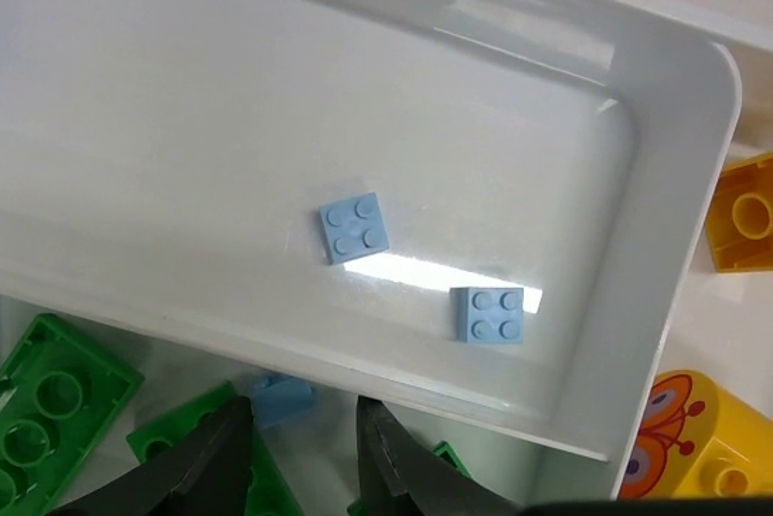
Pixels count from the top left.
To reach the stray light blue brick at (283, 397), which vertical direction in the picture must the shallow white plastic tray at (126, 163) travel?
down

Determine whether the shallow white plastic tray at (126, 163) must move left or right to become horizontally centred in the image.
right

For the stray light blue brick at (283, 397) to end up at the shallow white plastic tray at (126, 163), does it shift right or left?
left

